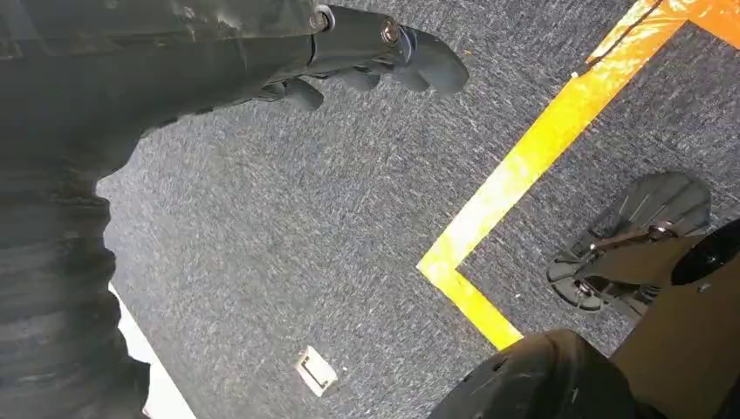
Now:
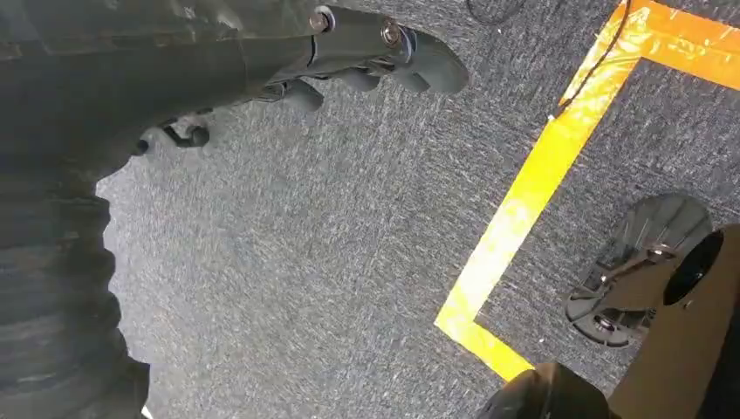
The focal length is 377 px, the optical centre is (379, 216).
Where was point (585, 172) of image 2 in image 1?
[597, 138]
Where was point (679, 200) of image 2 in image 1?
[685, 180]
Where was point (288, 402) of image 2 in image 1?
[265, 321]
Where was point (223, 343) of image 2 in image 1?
[206, 259]
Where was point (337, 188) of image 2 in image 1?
[337, 118]
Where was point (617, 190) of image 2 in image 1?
[625, 161]
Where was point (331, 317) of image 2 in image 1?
[315, 247]
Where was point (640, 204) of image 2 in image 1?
[644, 178]
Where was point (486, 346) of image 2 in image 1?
[464, 293]
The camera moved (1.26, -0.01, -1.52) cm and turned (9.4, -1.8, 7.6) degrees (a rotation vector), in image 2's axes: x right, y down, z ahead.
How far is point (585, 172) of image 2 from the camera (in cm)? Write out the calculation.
In image 1: (597, 138)
Lens distortion: small
Without the rotation = (597, 138) rotated by (-9.4, 1.8, -7.6) degrees = (599, 171)
Disparity in x = 599 - 585 = 14 px
Pixels from centre = 599 - 379 = 220 px
Depth = (focal length * move right - pixels from centre * move ahead) / disparity = (377 * 1.26 - 220 * (-1.52)) / 14 = (475.02 - (-334.4)) / 14 = 809.42 / 14 = 57.8 cm
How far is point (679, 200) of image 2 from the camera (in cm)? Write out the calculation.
In image 1: (685, 180)
Lens distortion: small
Without the rotation = (685, 180) rotated by (-9.4, 1.8, -7.6) degrees = (698, 200)
Disparity in x = 698 - 679 = 19 px
Pixels from centre = 698 - 379 = 319 px
Depth = (focal length * move right - pixels from centre * move ahead) / disparity = (377 * 1.26 - 319 * (-1.52)) / 19 = (475.02 - (-484.88)) / 19 = 959.9 / 19 = 50.5 cm
